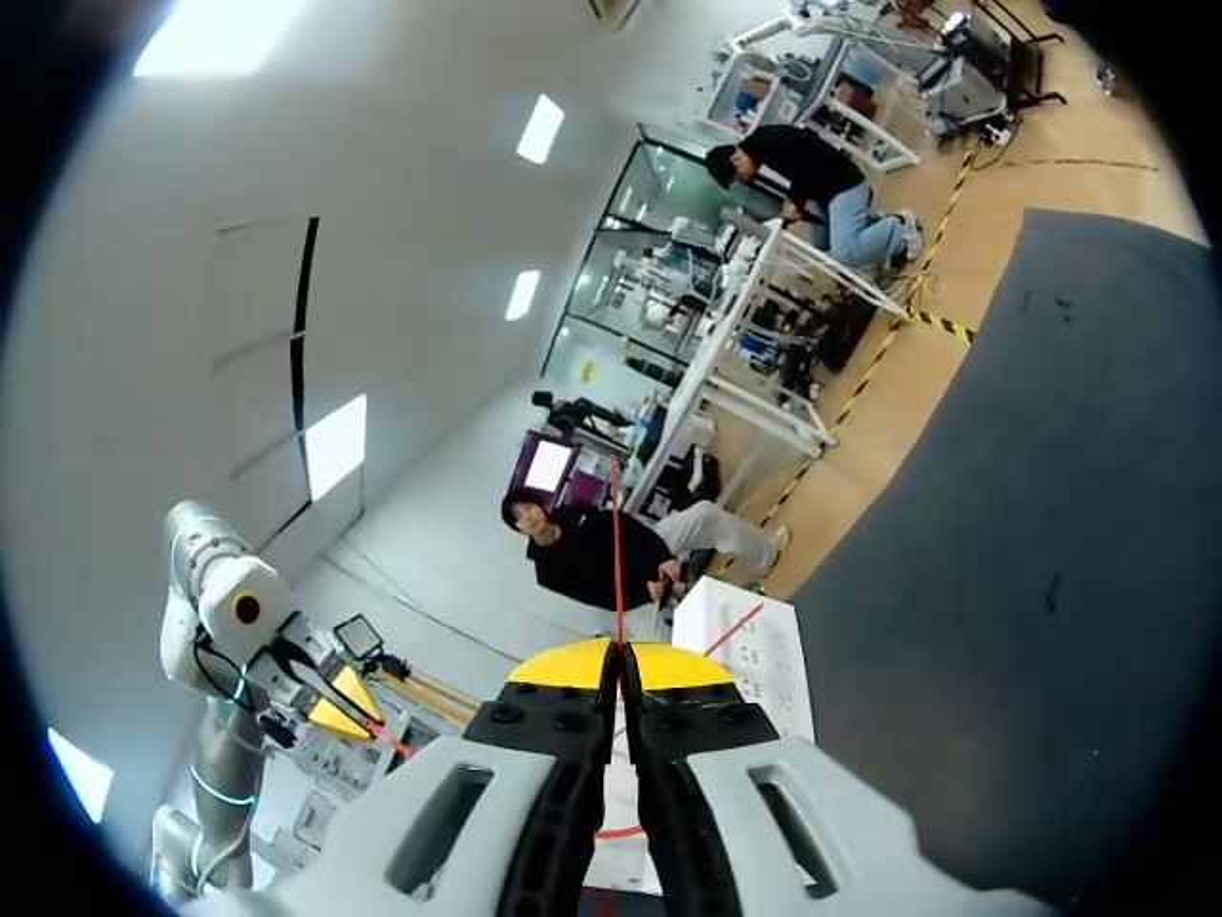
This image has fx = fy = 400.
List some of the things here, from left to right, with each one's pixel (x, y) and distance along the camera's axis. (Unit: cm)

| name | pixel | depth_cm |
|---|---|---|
| computer monitor | [545, 463] | 256.7 |
| white metal workbench | [701, 383] | 170.5 |
| white box | [766, 663] | 29.1 |

